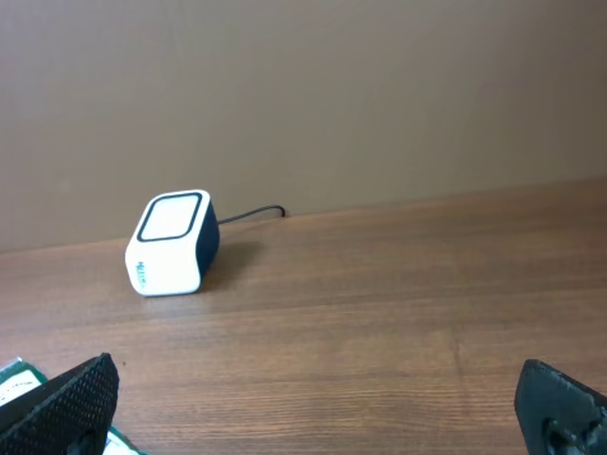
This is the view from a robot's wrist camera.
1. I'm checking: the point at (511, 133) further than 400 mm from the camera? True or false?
True.
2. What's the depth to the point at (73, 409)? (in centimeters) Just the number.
8
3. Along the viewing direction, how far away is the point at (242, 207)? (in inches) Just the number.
26
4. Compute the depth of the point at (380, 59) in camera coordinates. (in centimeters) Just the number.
54
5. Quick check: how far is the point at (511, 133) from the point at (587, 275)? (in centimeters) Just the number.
25
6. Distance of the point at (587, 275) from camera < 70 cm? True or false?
True.
